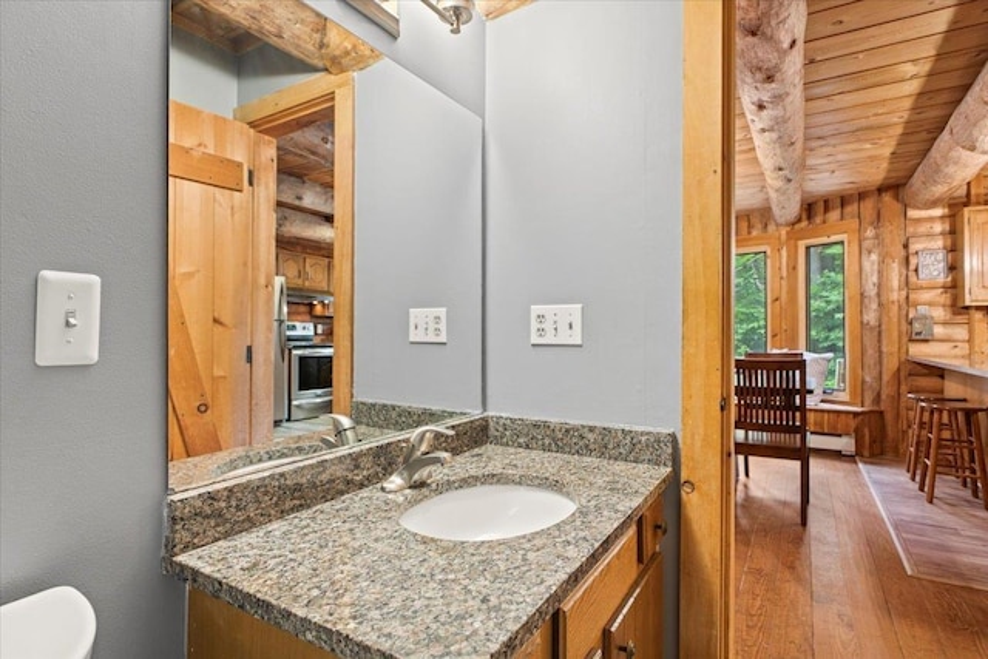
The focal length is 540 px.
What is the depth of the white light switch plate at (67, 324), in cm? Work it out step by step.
Edges: (67, 271), (67, 366)
Real size ~ 12.3 cm
Size in pixels = 366 - 271 = 95 px
Depth = focal length * real size / size in pixels = 540 * 12.3 / 95 = 69.9 cm
